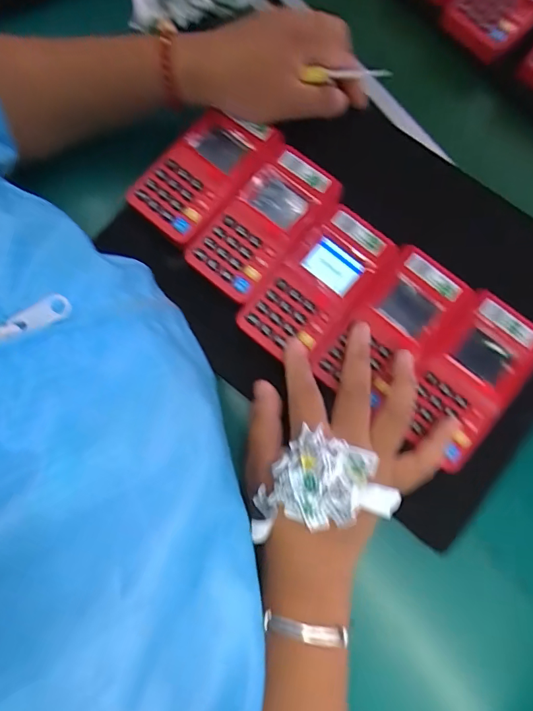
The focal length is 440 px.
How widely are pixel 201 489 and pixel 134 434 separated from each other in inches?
1.62

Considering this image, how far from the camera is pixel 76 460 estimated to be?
184mm

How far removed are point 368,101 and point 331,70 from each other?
6.2 cm

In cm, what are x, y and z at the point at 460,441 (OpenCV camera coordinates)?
(13.0, 5.8, 29.6)

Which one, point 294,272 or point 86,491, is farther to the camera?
point 294,272

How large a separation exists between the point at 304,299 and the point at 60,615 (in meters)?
0.23

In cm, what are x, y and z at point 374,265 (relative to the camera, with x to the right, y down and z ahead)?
(7.9, -6.6, 32.2)

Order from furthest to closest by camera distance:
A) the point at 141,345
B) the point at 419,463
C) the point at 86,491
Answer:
1. the point at 419,463
2. the point at 141,345
3. the point at 86,491

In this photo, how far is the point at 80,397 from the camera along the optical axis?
0.20 meters

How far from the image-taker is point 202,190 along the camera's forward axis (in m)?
0.33

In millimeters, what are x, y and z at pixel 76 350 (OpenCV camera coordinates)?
(-86, -2, 200)

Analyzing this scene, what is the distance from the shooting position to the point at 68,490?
0.17 m

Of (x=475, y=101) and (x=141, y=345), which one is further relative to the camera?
(x=475, y=101)

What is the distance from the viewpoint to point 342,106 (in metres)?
0.35

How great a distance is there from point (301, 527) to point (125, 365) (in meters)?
0.14

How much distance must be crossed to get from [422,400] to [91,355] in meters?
0.22

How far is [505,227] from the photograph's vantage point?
1.191 ft

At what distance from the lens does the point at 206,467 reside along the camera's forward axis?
0.22m

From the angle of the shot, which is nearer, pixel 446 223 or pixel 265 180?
pixel 265 180

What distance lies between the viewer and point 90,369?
0.20m

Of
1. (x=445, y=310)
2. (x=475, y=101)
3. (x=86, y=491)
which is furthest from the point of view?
(x=475, y=101)

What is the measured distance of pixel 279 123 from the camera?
1.148ft

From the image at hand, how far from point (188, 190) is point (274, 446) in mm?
200
